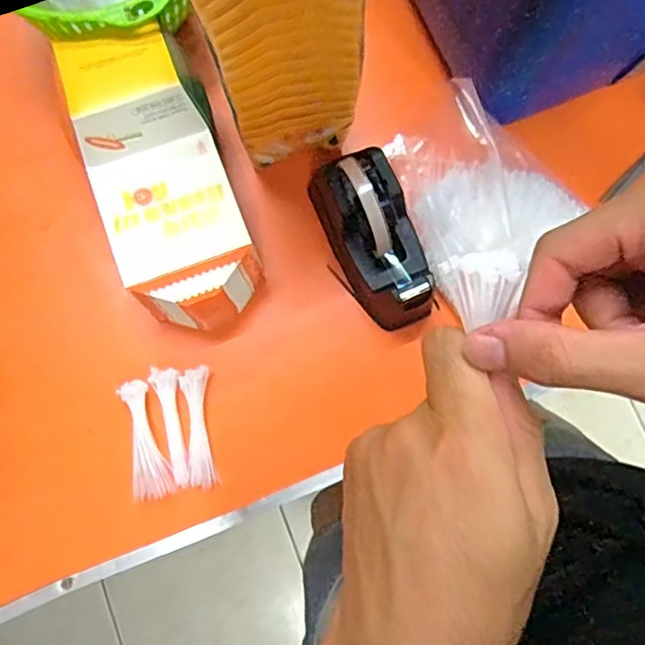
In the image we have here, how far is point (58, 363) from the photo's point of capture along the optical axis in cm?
54.9

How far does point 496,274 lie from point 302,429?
38.3 cm

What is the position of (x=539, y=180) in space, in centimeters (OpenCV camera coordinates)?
(19.7, -12.9, 54.1)

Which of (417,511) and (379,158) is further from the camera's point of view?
(379,158)

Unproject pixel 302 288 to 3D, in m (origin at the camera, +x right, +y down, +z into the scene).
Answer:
(-0.019, -0.032, 0.543)

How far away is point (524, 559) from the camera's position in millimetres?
200

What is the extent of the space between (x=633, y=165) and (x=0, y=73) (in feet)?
2.106

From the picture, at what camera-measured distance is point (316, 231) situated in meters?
0.553

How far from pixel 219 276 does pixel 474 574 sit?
33.2 cm

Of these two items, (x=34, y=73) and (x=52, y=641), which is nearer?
(x=34, y=73)

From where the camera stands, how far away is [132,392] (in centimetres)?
51.5

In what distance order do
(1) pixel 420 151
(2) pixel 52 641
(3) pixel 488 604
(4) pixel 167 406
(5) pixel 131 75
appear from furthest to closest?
(2) pixel 52 641
(1) pixel 420 151
(4) pixel 167 406
(5) pixel 131 75
(3) pixel 488 604

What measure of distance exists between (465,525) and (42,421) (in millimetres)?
457

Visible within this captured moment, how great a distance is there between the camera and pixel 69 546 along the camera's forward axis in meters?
0.524

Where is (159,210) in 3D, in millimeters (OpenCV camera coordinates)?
(-135, -93, 484)

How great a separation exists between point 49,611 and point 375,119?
1.184 metres

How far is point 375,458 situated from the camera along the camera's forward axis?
21.6 centimetres

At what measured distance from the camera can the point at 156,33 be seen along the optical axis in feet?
1.573

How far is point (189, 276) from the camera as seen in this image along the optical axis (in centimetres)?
47.6

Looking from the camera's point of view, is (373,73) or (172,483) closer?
(172,483)

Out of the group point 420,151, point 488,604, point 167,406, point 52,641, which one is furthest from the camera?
point 52,641

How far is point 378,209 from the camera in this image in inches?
18.22

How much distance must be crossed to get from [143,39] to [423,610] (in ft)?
1.530
